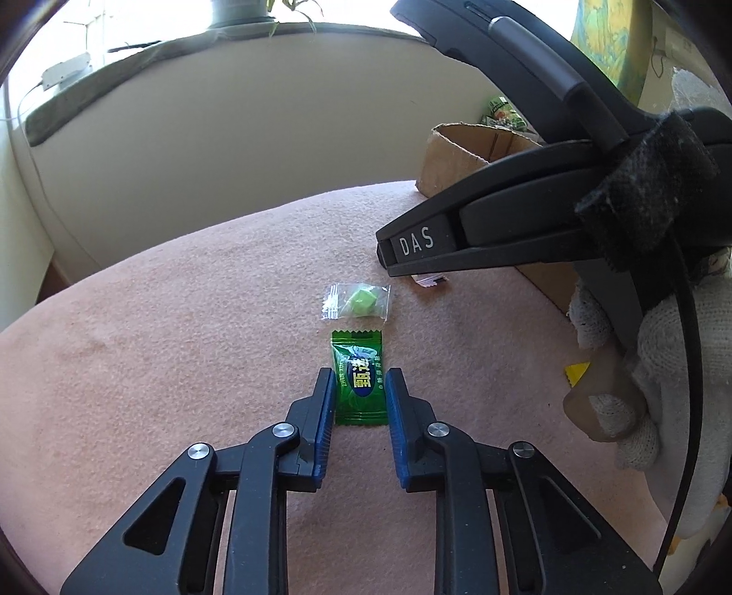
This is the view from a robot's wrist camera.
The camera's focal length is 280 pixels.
nearer item, the point at column 221, row 354 vs the point at column 258, row 128	the point at column 221, row 354
depth to the point at column 157, row 238	0.492 m
the point at column 369, row 372 camera distance	0.125 m
depth of the point at column 382, row 426	0.117 m
the point at column 503, row 366 distance from lens	0.139 m
the point at column 229, row 174 camera distance	0.492 m
line length the point at column 157, row 238 to the point at column 229, row 174	0.217 m
